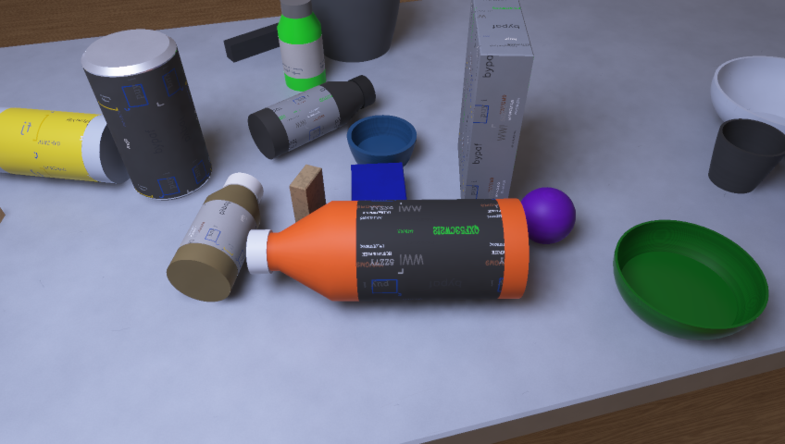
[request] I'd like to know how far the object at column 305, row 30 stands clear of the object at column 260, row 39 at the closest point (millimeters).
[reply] approximately 63 millimeters
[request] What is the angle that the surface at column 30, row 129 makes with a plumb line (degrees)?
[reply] approximately 60°
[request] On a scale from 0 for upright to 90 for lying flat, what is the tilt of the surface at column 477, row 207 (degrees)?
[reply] approximately 80°
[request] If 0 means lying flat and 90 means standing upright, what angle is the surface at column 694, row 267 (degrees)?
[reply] approximately 0°
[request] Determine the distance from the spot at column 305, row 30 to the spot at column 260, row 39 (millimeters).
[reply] approximately 115 millimeters
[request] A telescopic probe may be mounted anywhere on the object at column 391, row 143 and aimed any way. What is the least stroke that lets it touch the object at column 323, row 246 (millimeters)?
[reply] approximately 84 millimeters
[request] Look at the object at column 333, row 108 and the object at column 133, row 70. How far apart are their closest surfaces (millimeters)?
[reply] approximately 43 millimeters
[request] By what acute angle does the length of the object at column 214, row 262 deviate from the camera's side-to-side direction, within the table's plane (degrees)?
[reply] approximately 82°
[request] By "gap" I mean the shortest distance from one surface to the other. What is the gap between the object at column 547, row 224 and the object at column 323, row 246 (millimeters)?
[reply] approximately 13 millimeters
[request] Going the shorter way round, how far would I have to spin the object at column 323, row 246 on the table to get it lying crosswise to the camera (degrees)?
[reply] approximately 1°
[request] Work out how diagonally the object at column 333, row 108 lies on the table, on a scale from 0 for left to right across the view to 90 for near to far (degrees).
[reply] approximately 41°
